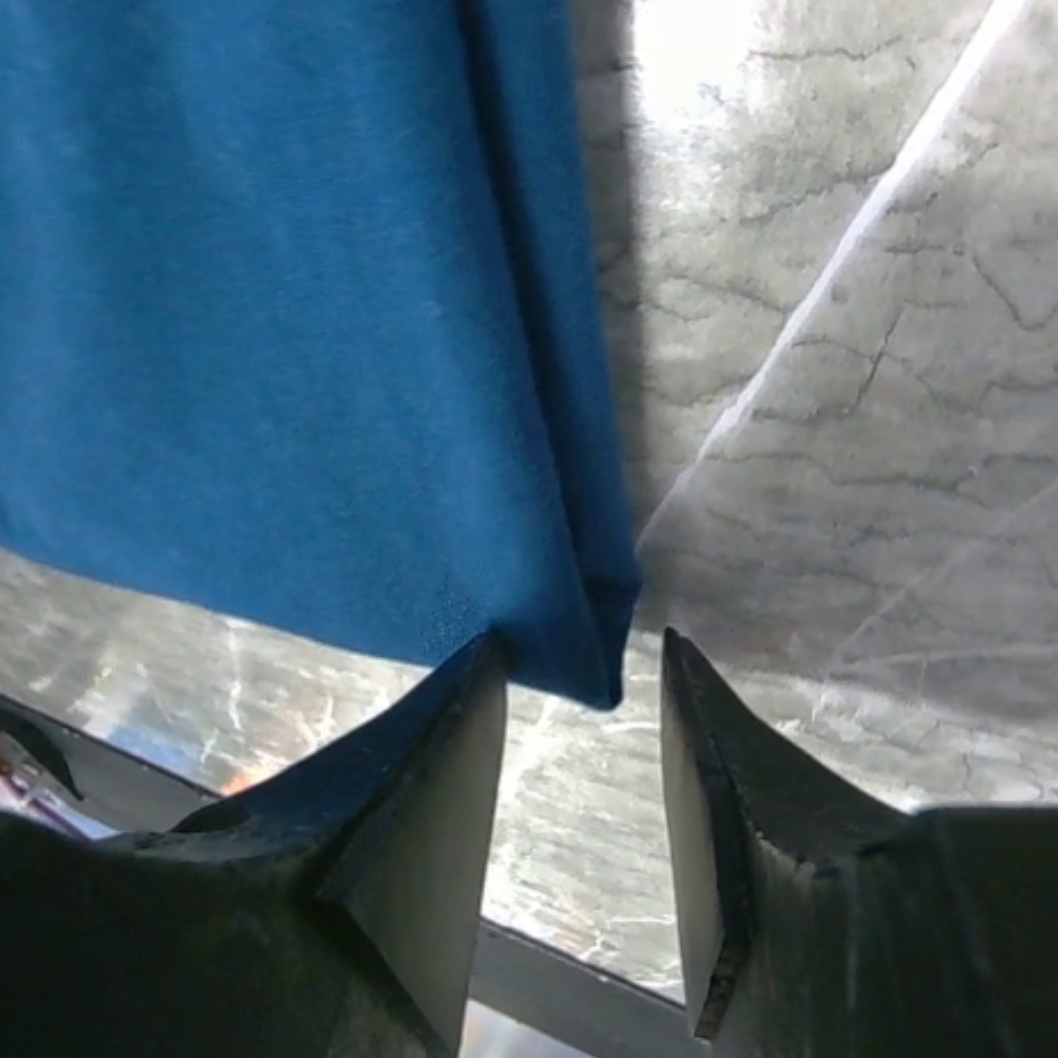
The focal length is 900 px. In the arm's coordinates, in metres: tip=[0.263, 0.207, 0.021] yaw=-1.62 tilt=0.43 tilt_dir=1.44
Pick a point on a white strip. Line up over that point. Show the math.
White strip: pixel (915, 142)
Going straight down, the gripper lands at: (579, 652)
Offset right in the image ≈ 0.032 m
Offset up in the image ≈ 0.087 m
Image right, in the arm's axes = (cos(yaw), sin(yaw)) = (cos(-1.62), sin(-1.62)) = (-0.049, -0.999)
Image up, in the arm's axes = (-sin(yaw), cos(yaw)) = (0.999, -0.049)
Move = offset right · image right + offset up · image up = 0.032 · (-0.049, -0.999) + 0.087 · (0.999, -0.049) = (0.085, -0.036) m
New position = tip + move = (0.263, 0.207) + (0.085, -0.036) = (0.348, 0.171) m
Length of the move = √(0.085² + (-0.036)²) = 0.092 m
Lined up already (within 0.02 m)? 0.092 ≥ 0.02, so no
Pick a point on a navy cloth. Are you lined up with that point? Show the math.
Navy cloth: pixel (233, 296)
Going straight down, the gripper lands at: (579, 652)
Offset right in the image ≈ -0.053 m
Offset up in the image ≈ 0.054 m
Image right, in the arm's axes = (cos(yaw), sin(yaw)) = (cos(-1.62), sin(-1.62)) = (-0.049, -0.999)
Image up, in the arm's axes = (-sin(yaw), cos(yaw)) = (0.999, -0.049)
Move = offset right · image right + offset up · image up = -0.053 · (-0.049, -0.999) + 0.054 · (0.999, -0.049) = (0.057, 0.050) m
New position = tip + move = (0.263, 0.207) + (0.057, 0.050) = (0.320, 0.257) m
Length of the move = √(0.057² + 0.050²) = 0.076 m
Lined up (within 0.02 m)? 0.076 ≥ 0.02, so no
